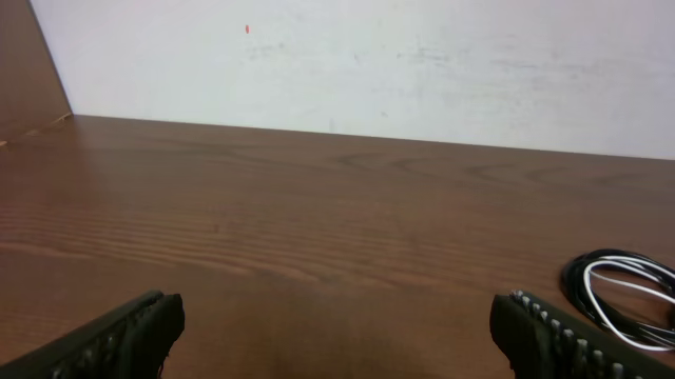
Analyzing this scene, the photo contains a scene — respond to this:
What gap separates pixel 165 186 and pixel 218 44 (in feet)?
0.858

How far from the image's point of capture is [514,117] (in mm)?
579

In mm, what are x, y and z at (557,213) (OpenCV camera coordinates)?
(280, 30, 439)

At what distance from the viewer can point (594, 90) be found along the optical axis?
548 millimetres

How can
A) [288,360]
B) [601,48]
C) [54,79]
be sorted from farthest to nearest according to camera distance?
[54,79], [601,48], [288,360]

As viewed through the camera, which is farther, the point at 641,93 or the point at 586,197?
the point at 641,93

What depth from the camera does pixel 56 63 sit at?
59.6cm

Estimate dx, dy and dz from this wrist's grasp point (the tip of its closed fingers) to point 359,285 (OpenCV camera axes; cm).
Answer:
(1.9, 5.6, 22.5)

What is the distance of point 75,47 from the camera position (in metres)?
0.580

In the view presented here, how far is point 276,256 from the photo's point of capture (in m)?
0.348

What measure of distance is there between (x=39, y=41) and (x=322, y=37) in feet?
1.569

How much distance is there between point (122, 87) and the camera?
1.993 feet

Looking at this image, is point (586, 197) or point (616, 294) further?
point (586, 197)

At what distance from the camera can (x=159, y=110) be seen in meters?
0.623

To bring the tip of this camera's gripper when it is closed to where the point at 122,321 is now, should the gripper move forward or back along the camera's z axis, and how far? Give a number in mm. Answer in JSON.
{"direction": "back", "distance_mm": 23}

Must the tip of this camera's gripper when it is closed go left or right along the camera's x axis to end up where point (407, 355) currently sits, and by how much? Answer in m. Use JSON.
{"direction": "right", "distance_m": 0.053}

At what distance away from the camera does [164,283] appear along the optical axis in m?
0.310

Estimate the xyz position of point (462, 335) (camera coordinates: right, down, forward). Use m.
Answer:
(0.101, 0.120, 0.281)

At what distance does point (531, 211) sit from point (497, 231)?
76 mm

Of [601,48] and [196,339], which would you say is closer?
[196,339]

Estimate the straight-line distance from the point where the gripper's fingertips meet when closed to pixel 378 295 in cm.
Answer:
22.8

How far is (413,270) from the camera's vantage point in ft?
1.120

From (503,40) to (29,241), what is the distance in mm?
659

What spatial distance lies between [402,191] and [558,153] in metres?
0.336

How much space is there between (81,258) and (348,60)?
1.459 ft

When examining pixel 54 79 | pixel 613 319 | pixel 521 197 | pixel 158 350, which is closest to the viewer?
pixel 158 350

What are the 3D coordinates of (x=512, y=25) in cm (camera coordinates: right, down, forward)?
(25.9, -24.7, 51.1)
